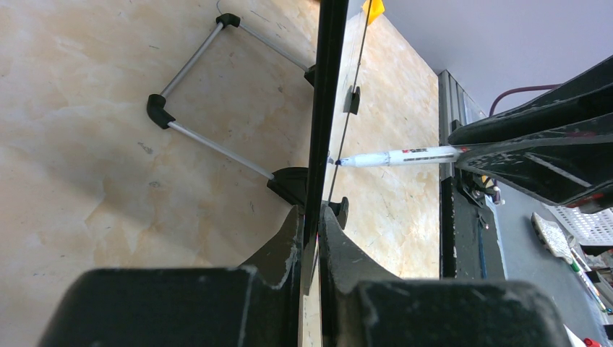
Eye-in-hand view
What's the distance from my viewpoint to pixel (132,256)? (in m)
That's 0.170 metres.
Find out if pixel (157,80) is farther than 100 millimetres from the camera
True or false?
True
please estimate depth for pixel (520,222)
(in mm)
Pixel (520,222) sits about 610 millimetres away.
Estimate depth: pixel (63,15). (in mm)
Depth: 205 millimetres.
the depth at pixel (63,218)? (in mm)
Somewhere near 158 millimetres.
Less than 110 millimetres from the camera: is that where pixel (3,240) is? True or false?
False
